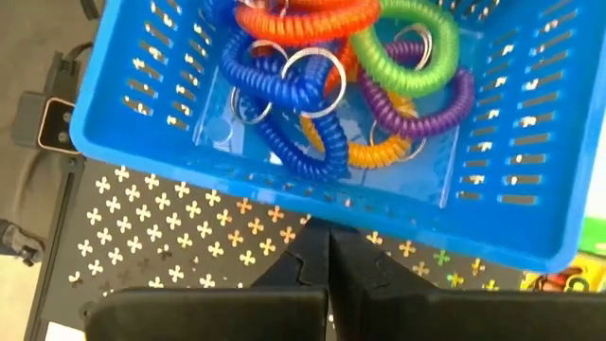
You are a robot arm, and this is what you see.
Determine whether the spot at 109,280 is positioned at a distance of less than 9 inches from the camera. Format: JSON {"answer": true}
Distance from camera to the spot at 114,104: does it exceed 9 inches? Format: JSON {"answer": false}
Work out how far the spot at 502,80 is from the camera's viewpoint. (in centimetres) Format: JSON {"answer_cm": 13.1}
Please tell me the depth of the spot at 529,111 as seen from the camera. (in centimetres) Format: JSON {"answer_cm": 11.3}
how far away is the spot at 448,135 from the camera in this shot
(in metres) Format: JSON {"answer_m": 0.149}
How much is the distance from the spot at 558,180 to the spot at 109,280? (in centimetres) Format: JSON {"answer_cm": 19.1}
